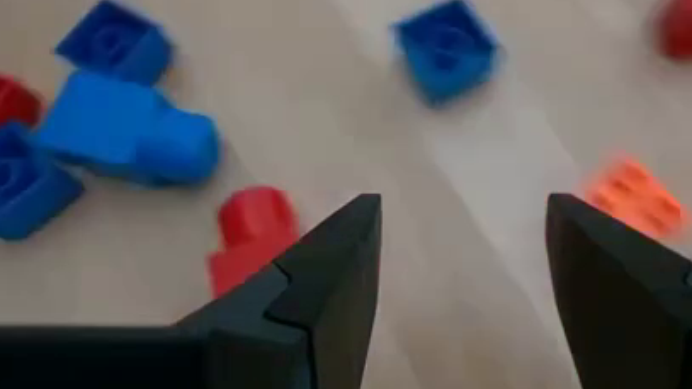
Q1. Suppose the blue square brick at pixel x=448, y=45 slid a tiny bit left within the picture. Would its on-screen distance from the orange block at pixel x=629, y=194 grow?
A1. yes

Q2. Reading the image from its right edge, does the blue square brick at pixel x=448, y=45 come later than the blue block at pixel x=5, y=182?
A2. no

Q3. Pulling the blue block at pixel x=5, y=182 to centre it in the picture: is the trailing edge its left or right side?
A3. left

